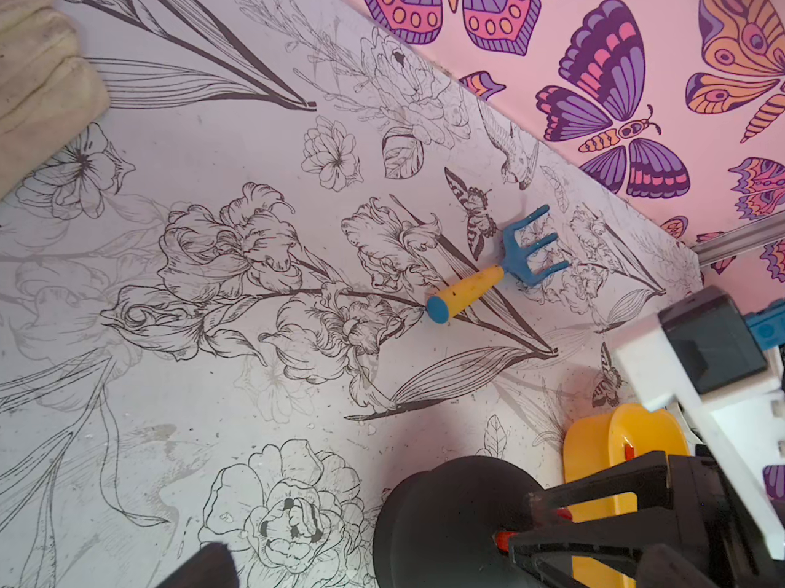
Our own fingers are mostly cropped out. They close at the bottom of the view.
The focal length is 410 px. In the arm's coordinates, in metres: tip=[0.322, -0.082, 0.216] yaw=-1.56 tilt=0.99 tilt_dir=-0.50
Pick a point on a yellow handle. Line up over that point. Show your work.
Yellow handle: pixel (444, 306)
Going straight down, the gripper lands at: (235, 522)
Offset right in the image ~ 0.140 m
Offset up in the image ~ 0.160 m
Image right, in the arm's axes = (cos(yaw), sin(yaw)) = (cos(-1.56), sin(-1.56)) = (0.011, -1.000)
Image up, in the arm's axes = (-sin(yaw), cos(yaw)) = (1.000, 0.011)
Move = offset right * image right + offset up * image up = 0.140 * (0.011, -1.000) + 0.160 * (1.000, 0.011) = (0.162, -0.138) m
Target = tip + move = (0.322, -0.082) + (0.162, -0.138) = (0.484, -0.220) m
Distance to move = sqrt(0.162**2 + (-0.138)**2) = 0.213 m
Already lined up (within 0.02 m)? 0.213 >= 0.02, so no
